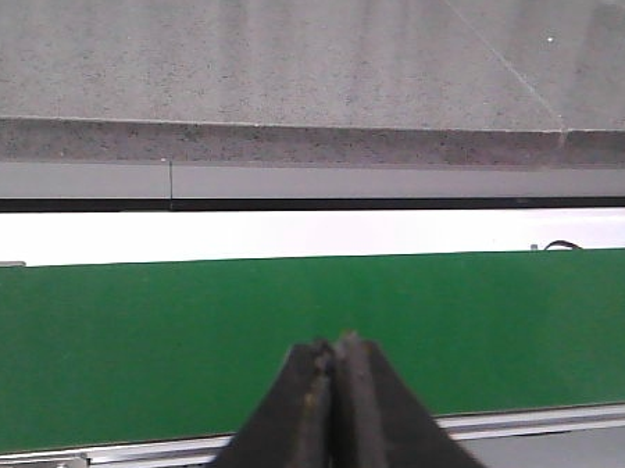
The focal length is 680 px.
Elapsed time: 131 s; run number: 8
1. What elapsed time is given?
The elapsed time is 131 s.
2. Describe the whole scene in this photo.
A flat green strip, which looks like a conveyor belt, runs across the view between pale metal edges. Behind it is a speckled grey stone-like surface, and the dark, blurry tips of a gripper reach in from the bottom.
3. What's the range from the camera to the surface at (374, 383)? A rough figure will do. Don't use digits.
Ninety-nine millimetres
4. How far does the camera sit from the green belt at (300, 331)? A rough figure will do. Don't use digits.
Four hundred thirty-four millimetres
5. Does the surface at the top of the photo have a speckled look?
Yes, it's speckled.
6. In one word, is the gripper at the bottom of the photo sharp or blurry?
Blurry
7. I wonder if the surface at (572, 157) is further away from the camera than the surface at (495, 411).
Yes
